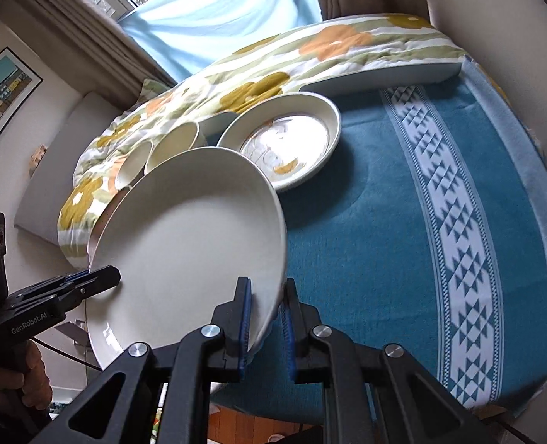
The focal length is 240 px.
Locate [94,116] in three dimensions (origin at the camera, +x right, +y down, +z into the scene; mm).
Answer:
(-1139, -687, 1094)

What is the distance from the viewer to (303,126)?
0.281m

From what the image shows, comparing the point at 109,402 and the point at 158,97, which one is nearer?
the point at 109,402

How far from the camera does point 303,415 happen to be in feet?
0.490

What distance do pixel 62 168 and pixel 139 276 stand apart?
1.295 m

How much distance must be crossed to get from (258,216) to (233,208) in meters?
0.023

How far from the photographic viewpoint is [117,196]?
32.1 cm

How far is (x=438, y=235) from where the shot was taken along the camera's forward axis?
169 millimetres

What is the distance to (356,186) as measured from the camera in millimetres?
223

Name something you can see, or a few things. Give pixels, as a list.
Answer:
- white patterned band [452, 213]

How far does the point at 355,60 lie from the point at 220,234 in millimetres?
700

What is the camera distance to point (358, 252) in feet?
0.645

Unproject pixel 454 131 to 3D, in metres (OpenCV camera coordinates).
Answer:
(0.205, -0.103, 0.196)

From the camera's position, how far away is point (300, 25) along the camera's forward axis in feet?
3.160

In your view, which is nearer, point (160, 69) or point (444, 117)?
point (444, 117)

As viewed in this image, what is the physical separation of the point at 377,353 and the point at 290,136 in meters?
0.263

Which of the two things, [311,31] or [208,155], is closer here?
[208,155]

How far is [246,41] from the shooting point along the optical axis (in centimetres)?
105.5
